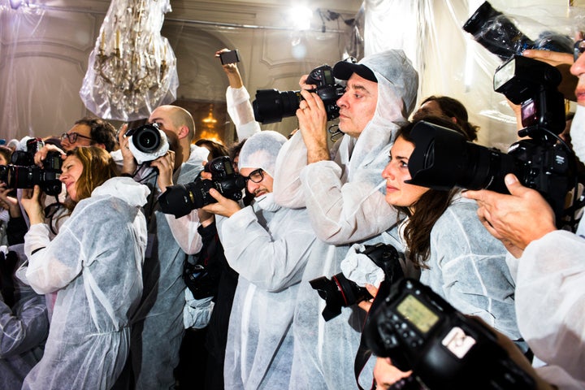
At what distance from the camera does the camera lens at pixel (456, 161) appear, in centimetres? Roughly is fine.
About 115 centimetres from the camera.
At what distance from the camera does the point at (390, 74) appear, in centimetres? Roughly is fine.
About 177 centimetres from the camera.
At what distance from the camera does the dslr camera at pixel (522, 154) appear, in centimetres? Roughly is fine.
About 120 centimetres from the camera.
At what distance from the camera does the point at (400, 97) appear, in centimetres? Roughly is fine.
About 178 centimetres from the camera.
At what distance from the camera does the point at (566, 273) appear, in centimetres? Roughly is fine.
About 104 centimetres from the camera.
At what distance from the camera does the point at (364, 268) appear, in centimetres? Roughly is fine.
About 131 centimetres from the camera.
